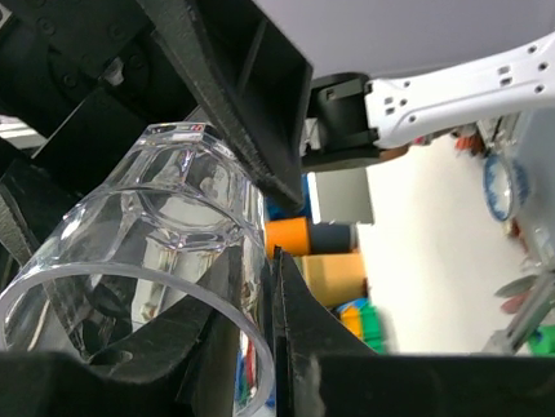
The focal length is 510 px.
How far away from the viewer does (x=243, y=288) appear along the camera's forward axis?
0.365 ft

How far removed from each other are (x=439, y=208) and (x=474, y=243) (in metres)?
0.244

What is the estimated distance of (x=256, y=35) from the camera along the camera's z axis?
163 mm

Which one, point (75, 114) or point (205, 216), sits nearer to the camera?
point (205, 216)

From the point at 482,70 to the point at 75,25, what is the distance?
370 millimetres

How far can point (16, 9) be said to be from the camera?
16.2 centimetres

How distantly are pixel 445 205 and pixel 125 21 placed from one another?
97.01 inches

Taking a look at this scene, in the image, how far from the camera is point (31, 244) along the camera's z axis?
0.150 m

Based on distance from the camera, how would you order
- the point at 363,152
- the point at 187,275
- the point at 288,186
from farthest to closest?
the point at 363,152
the point at 288,186
the point at 187,275

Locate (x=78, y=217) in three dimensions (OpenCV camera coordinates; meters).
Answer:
(-0.046, 0.002, 0.116)

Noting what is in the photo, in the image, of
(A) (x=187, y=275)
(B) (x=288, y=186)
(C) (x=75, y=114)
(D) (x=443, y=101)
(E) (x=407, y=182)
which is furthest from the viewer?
(E) (x=407, y=182)

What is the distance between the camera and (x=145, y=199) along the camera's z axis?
0.390ft

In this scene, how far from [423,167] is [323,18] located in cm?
203.7

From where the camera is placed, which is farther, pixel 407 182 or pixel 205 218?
pixel 407 182

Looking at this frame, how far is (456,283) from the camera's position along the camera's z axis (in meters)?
2.242

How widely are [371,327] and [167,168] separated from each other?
224.4cm

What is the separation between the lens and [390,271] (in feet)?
7.800

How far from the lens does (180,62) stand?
133 millimetres

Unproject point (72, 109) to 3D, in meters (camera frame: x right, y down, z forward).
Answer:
(-0.078, -0.038, 0.191)

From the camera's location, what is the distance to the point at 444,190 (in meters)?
2.523

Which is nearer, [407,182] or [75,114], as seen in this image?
[75,114]

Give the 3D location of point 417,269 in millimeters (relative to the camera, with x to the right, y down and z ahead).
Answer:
(640, 277, 2329)

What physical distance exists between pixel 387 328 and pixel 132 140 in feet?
7.080
